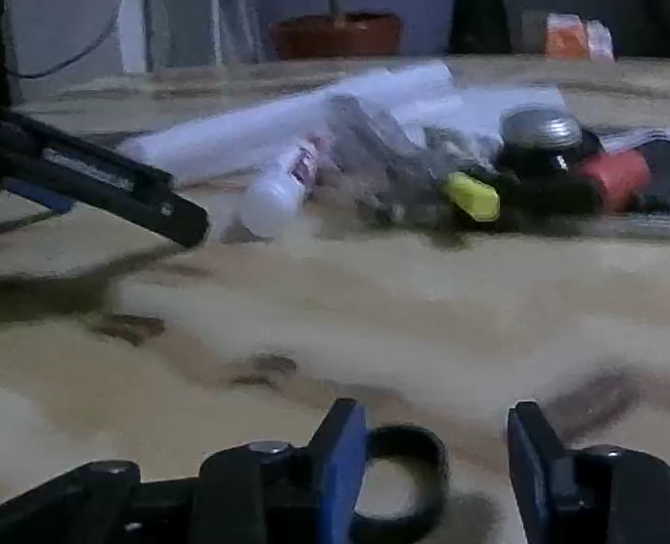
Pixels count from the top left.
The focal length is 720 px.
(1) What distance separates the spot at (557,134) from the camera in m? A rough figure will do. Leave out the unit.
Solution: 0.33
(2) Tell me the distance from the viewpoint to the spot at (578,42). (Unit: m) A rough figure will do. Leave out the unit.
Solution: 1.26
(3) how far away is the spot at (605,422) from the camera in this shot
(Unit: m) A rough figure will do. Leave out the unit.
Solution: 0.19
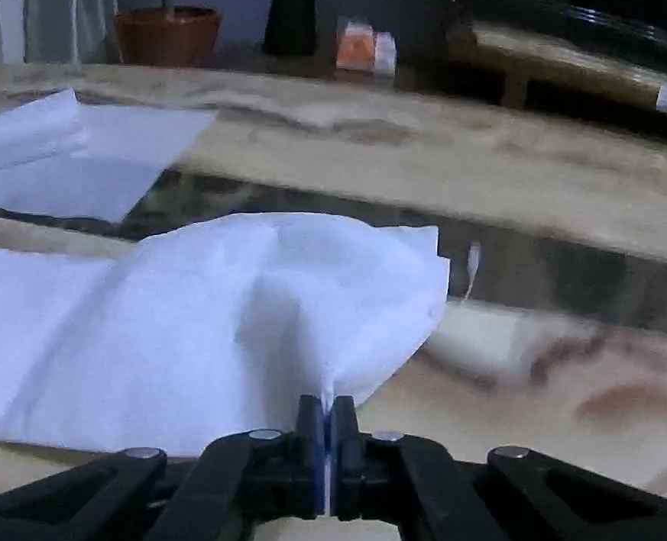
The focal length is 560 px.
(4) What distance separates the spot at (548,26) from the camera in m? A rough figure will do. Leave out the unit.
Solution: 1.10
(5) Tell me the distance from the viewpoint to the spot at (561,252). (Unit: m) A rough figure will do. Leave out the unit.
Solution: 0.32
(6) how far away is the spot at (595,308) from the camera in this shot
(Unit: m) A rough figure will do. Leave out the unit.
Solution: 0.27
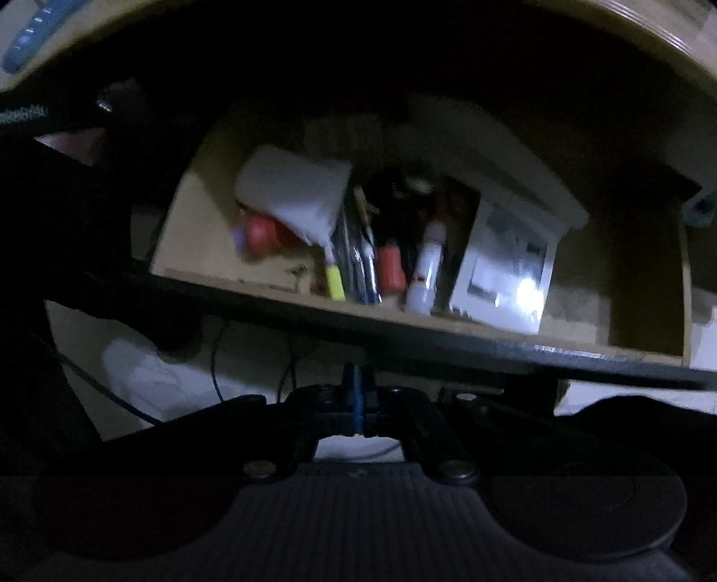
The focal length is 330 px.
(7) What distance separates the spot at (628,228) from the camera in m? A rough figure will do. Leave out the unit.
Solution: 0.27
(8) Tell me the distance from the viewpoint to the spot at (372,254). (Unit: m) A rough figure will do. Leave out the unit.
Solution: 0.27
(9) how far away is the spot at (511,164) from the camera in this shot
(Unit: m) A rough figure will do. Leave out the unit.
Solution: 0.27
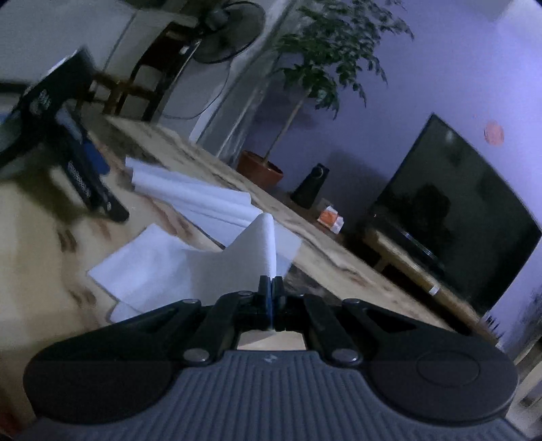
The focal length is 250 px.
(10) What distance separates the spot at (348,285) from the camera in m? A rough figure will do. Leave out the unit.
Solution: 0.46
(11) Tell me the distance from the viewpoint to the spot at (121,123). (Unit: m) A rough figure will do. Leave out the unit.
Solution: 0.53
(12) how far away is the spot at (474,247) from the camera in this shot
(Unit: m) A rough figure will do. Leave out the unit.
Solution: 1.06
